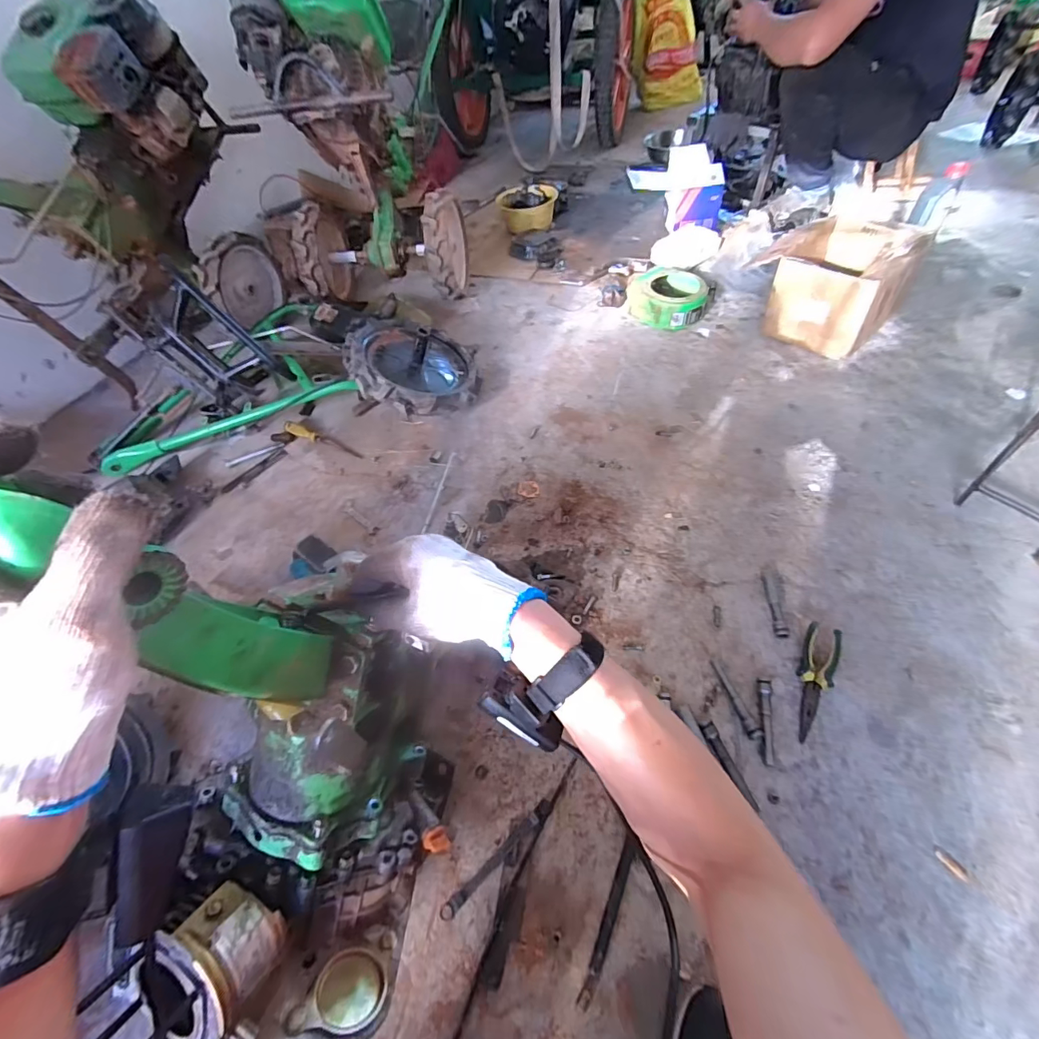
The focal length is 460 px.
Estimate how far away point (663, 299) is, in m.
1.398
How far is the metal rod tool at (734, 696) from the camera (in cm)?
75.2
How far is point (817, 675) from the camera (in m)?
0.744
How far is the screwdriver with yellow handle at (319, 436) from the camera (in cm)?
121.5
